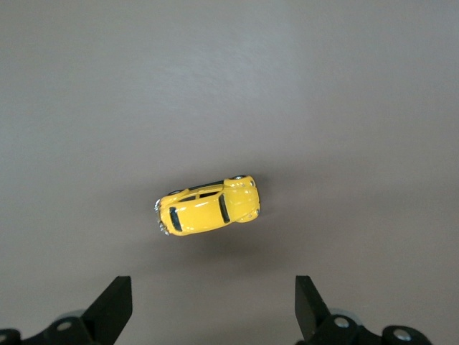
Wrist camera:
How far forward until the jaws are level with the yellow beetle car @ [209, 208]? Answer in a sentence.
The axial distance from the jaws to the yellow beetle car @ [209, 208] is 0.112 m.
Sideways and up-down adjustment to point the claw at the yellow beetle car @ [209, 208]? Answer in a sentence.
The alignment correction needed for the yellow beetle car @ [209, 208] in the gripper frame is 0.011 m left and 0.020 m up.
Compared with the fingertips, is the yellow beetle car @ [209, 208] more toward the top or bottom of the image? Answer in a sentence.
The yellow beetle car @ [209, 208] is closer to the top edge than the fingertips.
